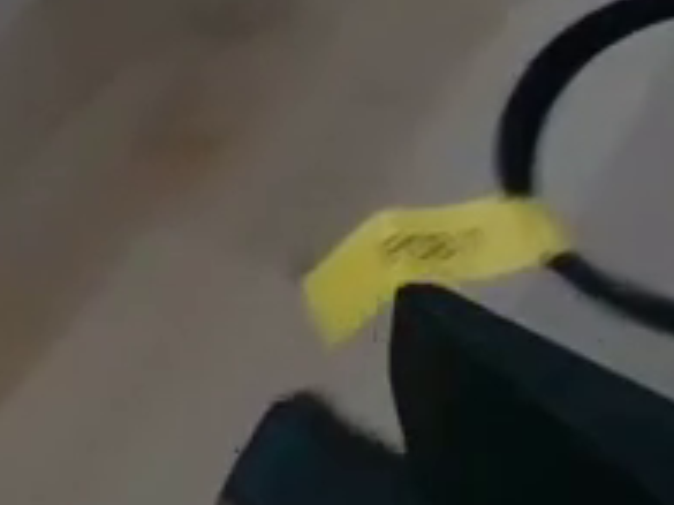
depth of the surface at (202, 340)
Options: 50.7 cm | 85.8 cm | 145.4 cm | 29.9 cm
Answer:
29.9 cm
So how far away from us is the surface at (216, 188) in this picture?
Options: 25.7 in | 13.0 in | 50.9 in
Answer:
13.0 in
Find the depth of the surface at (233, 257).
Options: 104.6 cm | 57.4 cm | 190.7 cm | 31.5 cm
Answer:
31.5 cm
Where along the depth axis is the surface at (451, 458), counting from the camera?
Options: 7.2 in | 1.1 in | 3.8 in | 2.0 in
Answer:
3.8 in
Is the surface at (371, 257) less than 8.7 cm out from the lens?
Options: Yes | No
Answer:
No
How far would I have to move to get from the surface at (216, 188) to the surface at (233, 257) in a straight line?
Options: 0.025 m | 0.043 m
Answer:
0.025 m
